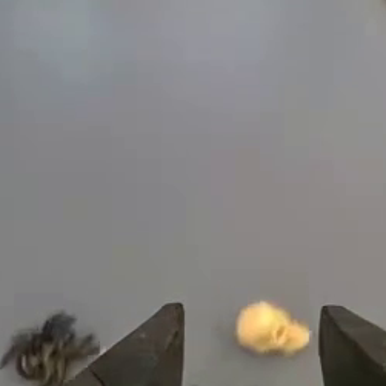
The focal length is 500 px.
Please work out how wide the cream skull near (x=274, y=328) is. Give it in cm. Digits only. 1.7
